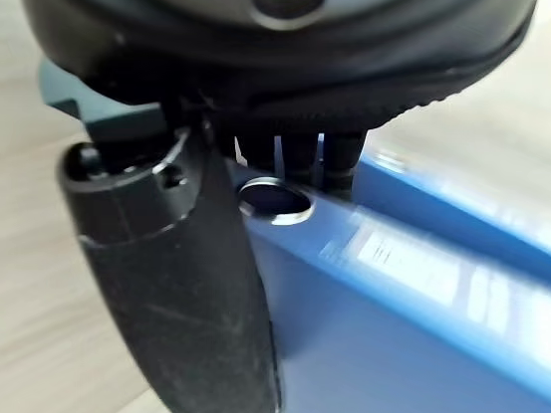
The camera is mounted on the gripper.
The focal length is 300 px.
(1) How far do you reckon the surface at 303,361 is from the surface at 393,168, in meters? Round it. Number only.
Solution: 0.08
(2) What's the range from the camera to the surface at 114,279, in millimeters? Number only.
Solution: 59
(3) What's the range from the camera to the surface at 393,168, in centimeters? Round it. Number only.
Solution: 13
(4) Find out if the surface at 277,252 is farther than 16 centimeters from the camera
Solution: no
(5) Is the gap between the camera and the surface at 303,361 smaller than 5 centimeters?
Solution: no
